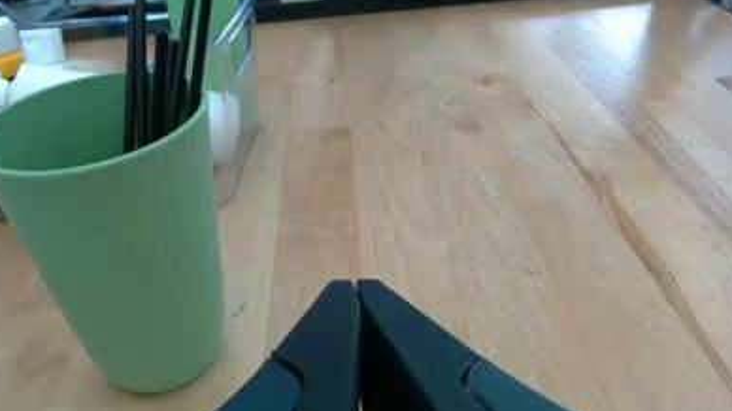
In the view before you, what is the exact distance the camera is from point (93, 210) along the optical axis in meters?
0.198

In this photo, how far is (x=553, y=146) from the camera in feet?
1.416

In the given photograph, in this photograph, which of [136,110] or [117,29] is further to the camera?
[117,29]

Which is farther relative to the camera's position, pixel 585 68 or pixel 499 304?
pixel 585 68

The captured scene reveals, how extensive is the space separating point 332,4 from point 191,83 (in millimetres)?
512

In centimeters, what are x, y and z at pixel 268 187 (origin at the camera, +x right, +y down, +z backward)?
(-6.6, -1.2, -40.6)

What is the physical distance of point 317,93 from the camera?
0.531 meters

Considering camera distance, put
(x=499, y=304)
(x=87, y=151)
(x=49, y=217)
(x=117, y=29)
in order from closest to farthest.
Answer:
(x=49, y=217), (x=87, y=151), (x=499, y=304), (x=117, y=29)

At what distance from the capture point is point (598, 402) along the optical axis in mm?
257

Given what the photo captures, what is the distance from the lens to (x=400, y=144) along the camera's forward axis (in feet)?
1.457

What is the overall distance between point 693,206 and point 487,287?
139mm

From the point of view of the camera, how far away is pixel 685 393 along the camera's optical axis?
0.853 ft

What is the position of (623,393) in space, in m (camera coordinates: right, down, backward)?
(0.103, 0.076, -0.260)

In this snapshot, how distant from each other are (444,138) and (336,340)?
1.242ft

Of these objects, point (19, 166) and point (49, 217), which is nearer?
point (49, 217)

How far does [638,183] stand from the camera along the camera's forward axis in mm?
387

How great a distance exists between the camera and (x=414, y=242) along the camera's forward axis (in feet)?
1.147

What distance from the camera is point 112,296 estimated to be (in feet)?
0.741

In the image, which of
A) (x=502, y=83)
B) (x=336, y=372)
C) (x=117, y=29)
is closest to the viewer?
(x=336, y=372)

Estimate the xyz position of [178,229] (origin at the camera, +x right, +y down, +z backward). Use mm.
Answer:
(-71, 9, -222)

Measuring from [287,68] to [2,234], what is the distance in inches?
12.00

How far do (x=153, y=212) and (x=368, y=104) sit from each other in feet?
1.029

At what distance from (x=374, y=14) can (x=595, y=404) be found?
0.548m
